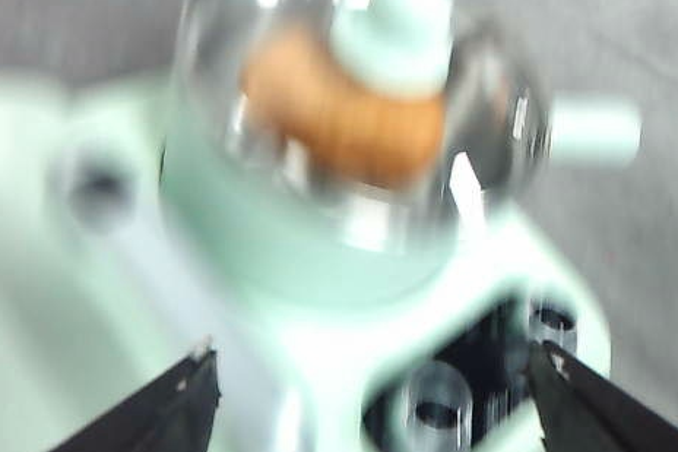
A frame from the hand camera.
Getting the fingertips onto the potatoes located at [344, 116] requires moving 0.5 inches left, 0.5 inches up and 6.1 inches forward.
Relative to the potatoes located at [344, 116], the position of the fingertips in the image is lower.
